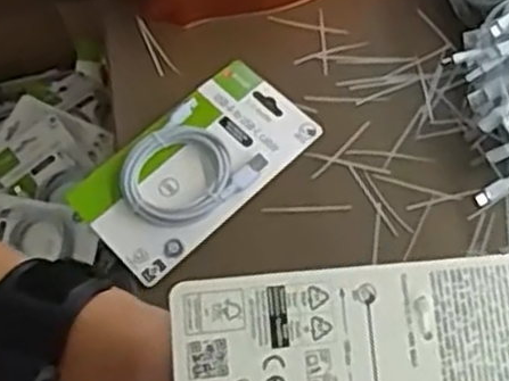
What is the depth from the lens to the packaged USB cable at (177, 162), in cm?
63.9
